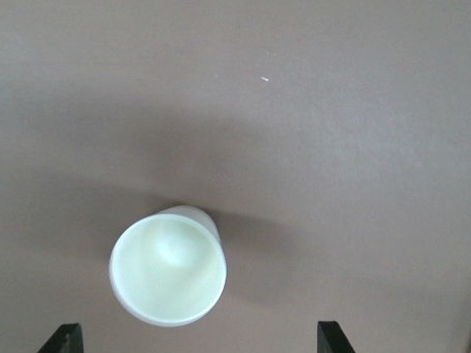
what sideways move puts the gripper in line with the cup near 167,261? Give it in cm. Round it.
Left 4 centimetres.
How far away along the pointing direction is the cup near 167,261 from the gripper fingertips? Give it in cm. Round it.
Around 17 centimetres.
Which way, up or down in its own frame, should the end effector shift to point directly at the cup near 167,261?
Down.
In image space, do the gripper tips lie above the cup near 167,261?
No.
